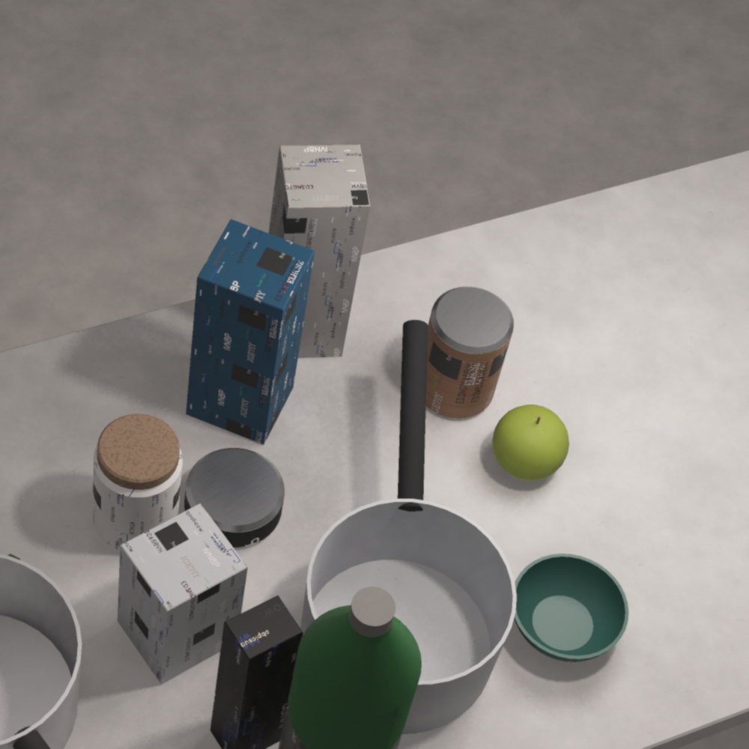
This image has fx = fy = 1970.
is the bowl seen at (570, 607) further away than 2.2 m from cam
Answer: No.
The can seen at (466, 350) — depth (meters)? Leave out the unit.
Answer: 1.71
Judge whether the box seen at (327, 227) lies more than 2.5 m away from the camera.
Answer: No.
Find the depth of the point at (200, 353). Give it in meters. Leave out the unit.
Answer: 1.68
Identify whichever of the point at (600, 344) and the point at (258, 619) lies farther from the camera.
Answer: point at (600, 344)
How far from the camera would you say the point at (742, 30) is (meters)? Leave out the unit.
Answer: 3.09
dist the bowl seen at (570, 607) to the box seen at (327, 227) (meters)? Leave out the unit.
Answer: 0.39
